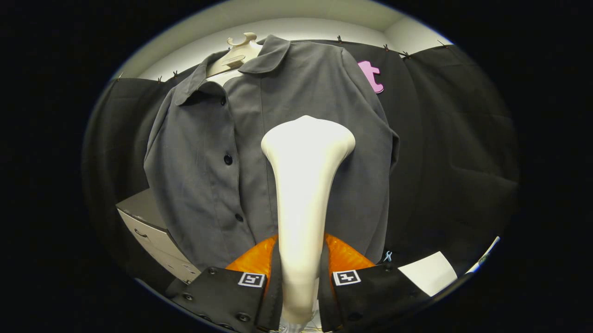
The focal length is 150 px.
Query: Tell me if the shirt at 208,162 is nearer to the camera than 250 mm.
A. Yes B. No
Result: A
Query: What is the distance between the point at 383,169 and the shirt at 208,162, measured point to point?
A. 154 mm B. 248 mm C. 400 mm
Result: B
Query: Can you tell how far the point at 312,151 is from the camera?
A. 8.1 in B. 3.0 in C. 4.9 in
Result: C
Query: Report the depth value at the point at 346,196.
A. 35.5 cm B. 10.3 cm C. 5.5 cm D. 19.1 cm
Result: D
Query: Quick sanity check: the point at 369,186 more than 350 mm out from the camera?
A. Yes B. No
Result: B
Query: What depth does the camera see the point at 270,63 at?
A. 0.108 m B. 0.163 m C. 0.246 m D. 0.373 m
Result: B
